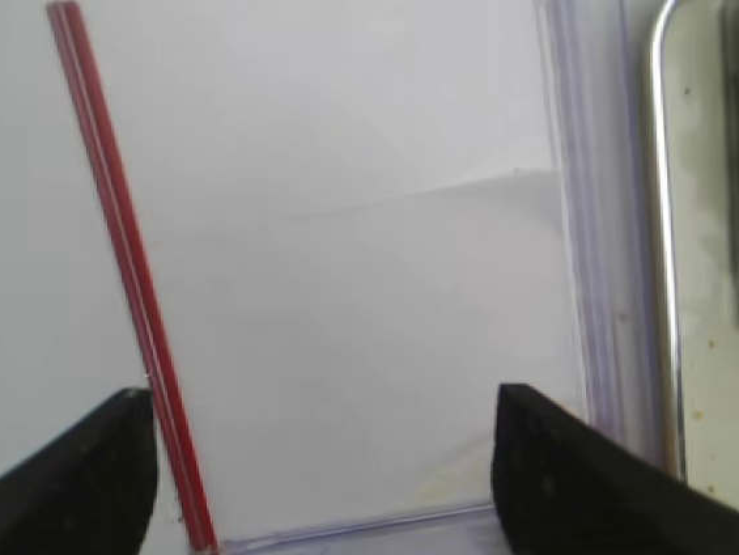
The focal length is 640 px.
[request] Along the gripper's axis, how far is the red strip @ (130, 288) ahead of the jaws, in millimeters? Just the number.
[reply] 120
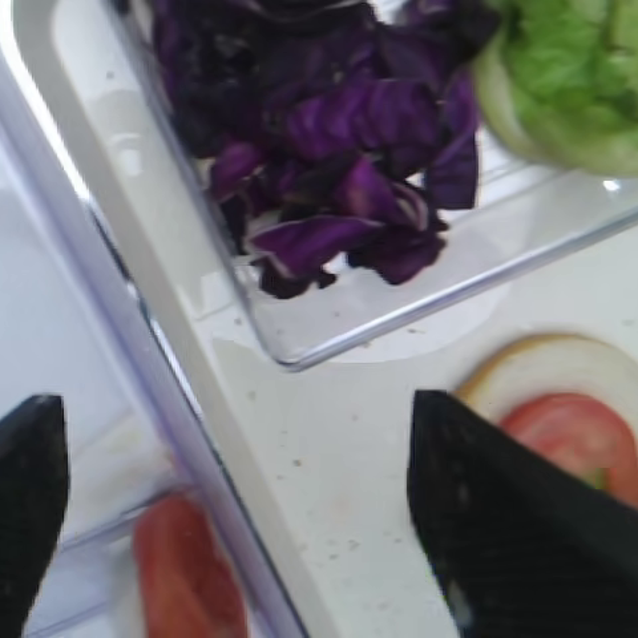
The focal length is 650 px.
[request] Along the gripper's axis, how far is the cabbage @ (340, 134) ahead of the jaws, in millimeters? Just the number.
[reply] 95
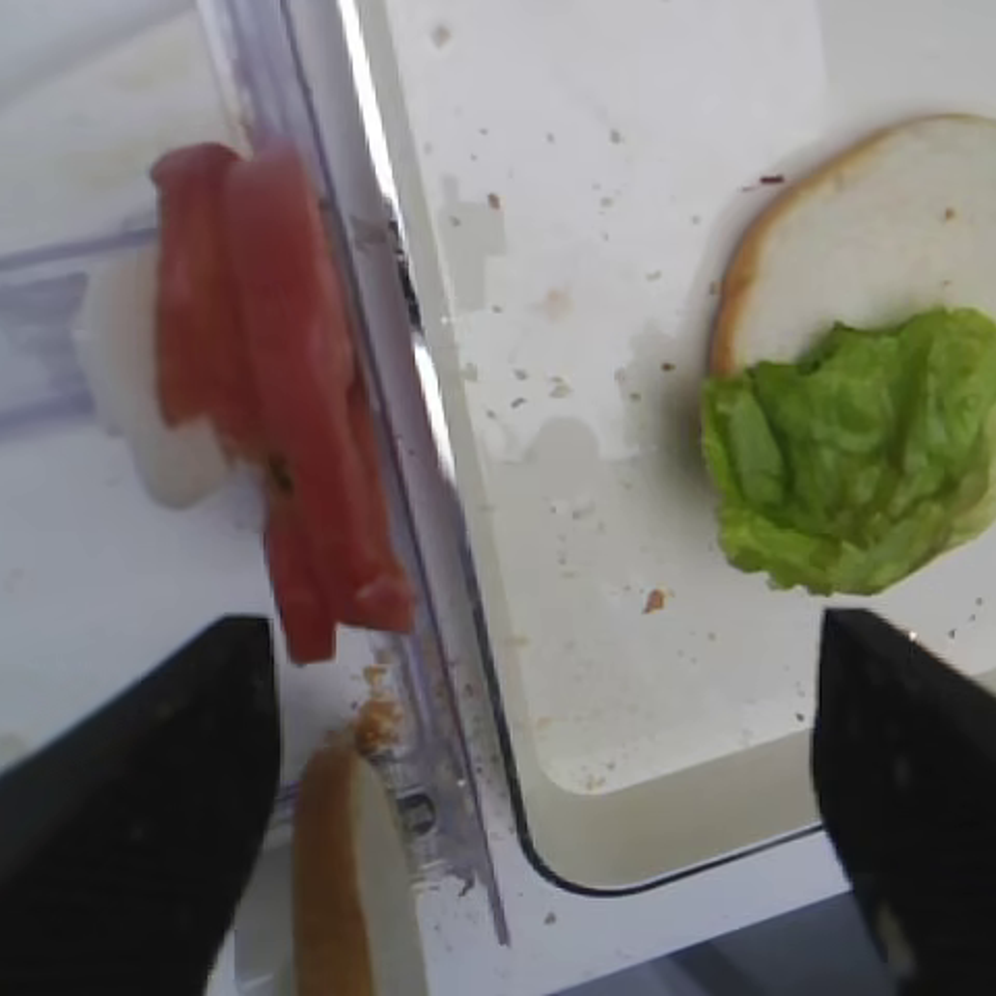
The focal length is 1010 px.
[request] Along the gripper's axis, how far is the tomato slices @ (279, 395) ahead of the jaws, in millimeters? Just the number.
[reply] 36
